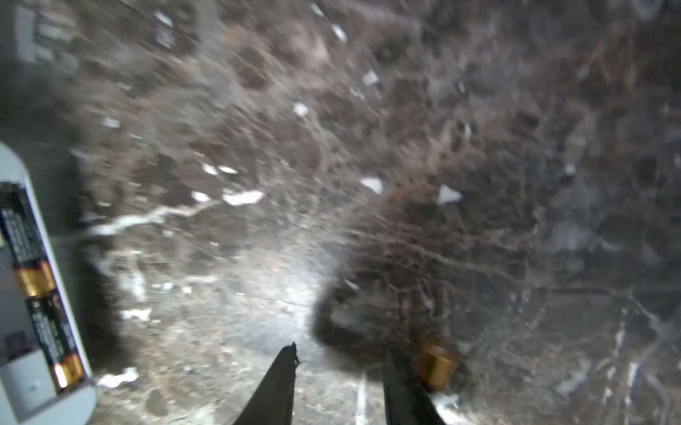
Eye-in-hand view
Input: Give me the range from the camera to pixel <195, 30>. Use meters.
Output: 0.103 m
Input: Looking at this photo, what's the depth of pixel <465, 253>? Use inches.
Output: 3.6 in
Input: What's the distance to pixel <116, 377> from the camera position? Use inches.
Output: 5.6 in
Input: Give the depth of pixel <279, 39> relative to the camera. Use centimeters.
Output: 9.6 cm
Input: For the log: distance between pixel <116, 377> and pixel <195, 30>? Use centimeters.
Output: 18.3 cm
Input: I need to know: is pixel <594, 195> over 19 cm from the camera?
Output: nope
